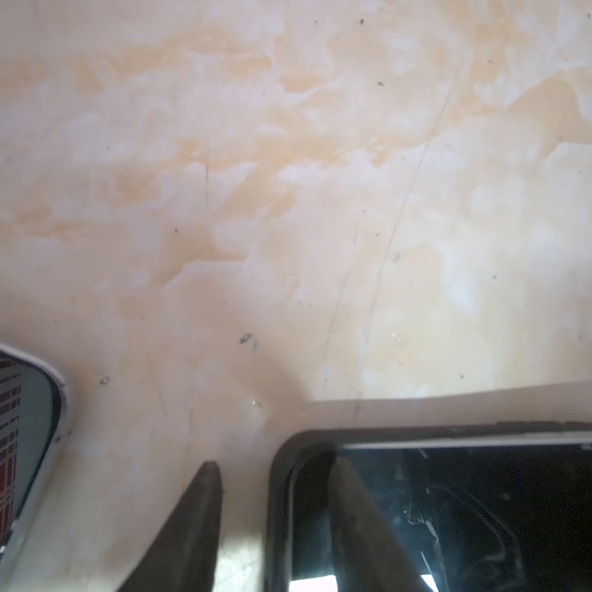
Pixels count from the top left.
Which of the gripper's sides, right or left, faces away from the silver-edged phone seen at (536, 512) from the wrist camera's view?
left
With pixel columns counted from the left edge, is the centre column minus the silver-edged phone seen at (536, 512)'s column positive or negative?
negative
